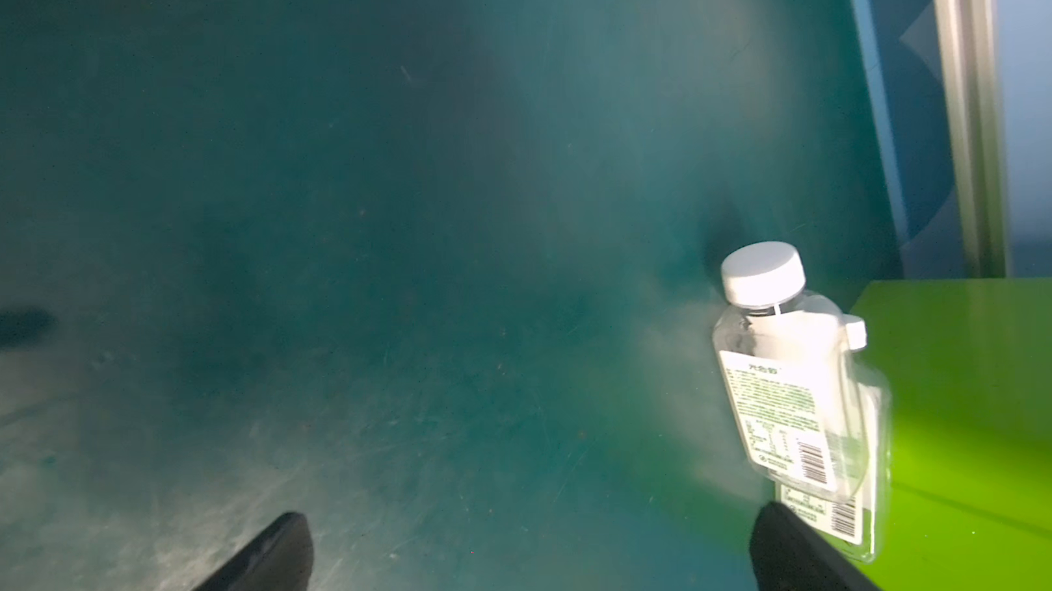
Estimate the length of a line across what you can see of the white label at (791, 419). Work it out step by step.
True size ≈ 5.1 cm
Edges: (739, 426), (821, 416)
Size in pixels = √((821 − 739)² + (426 − 416)²) = 83 px
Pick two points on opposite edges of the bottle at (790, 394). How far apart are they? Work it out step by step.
True size ≈ 15.6 cm
Edges: (775, 241), (800, 490)
Size in pixels = √((800 − 775)² + (490 − 241)²) = 250 px
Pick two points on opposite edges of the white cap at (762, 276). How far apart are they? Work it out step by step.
True size ≈ 3.7 cm
Edges: (756, 244), (769, 306)
Size in pixels = √((769 − 756)² + (306 − 244)²) = 63 px
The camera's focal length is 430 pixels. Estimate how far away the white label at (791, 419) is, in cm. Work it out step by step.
Distance from the camera = focal length × true size / size in pixels = 430 × 5.1 / 83 = 26.4 cm
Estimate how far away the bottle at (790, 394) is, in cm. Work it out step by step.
Distance from the camera = focal length × true size / size in pixels = 430 × 15.6 / 250 = 26.8 cm
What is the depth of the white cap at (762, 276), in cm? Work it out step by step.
Distance from the camera = focal length × true size / size in pixels = 430 × 3.7 / 63 = 25.3 cm
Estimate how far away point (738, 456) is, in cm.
30.2
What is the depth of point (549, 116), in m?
0.19
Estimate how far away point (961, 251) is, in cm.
45.2
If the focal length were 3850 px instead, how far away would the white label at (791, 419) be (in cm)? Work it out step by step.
Distance from the camera = focal length × true size / size in pixels = 3850 × 5.1 / 83 = 236.6 cm
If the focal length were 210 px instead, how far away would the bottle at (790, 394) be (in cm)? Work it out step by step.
Distance from the camera = focal length × true size / size in pixels = 210 × 15.6 / 250 = 13.1 cm
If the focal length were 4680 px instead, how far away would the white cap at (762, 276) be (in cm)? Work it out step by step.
Distance from the camera = focal length × true size / size in pixels = 4680 × 3.7 / 63 = 274.9 cm
